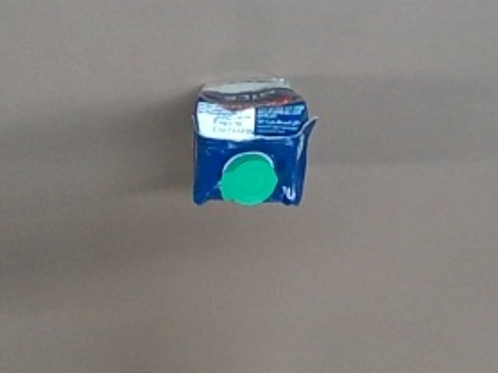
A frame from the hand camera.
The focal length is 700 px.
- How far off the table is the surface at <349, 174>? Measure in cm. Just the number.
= 0.0
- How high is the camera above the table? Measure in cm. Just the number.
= 61.3
